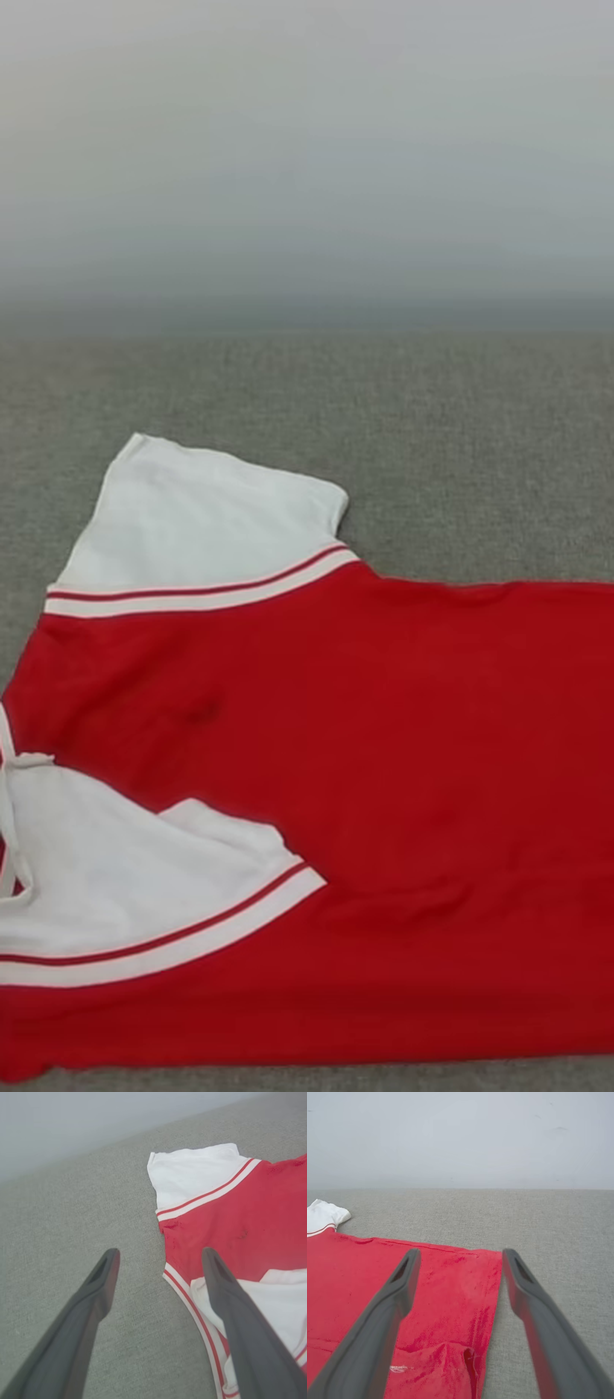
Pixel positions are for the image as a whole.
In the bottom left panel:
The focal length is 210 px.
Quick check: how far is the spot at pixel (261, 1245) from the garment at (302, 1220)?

Roughly 66mm.

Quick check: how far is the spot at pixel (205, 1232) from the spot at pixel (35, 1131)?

Roughly 446mm.

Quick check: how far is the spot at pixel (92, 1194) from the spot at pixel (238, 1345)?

Roughly 298mm.

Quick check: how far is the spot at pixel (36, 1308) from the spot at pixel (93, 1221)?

Roughly 124mm.

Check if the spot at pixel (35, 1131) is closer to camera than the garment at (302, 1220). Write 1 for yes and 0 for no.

0

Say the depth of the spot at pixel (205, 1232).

Close to 252mm.

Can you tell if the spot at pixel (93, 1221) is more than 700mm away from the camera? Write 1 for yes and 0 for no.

0

